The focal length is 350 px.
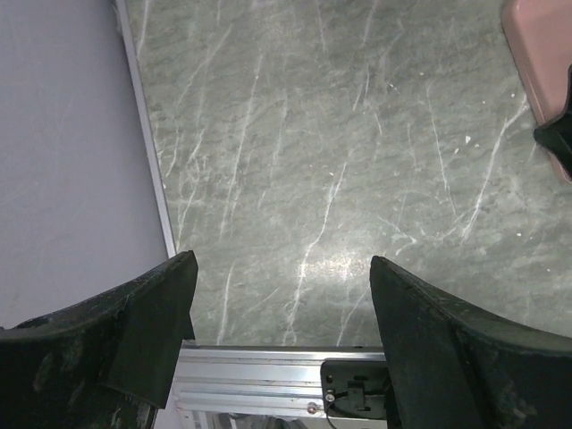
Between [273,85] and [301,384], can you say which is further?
[301,384]

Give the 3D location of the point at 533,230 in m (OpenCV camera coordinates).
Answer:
(0.230, 0.012, 0.320)

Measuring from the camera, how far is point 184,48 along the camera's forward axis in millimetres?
347

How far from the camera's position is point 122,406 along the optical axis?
0.273 ft

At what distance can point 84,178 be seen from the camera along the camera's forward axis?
32.6 cm

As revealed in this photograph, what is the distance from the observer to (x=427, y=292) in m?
0.099

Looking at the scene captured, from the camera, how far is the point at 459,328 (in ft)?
0.242

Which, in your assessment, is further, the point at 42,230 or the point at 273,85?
the point at 273,85

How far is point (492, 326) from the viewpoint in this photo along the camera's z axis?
0.075 meters

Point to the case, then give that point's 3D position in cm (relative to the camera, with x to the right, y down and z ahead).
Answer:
(536, 53), at (20.9, -13.6, 28.8)

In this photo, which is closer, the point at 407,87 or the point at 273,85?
the point at 407,87

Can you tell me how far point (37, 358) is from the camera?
0.055 meters

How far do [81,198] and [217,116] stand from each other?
15.1 cm

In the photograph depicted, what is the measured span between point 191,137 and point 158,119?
0.134 ft

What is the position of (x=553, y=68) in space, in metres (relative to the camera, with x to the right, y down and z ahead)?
(0.223, -0.123, 0.288)

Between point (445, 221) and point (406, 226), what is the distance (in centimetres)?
3.7

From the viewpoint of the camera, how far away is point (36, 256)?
275 millimetres

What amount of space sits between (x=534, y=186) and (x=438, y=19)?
0.170 metres
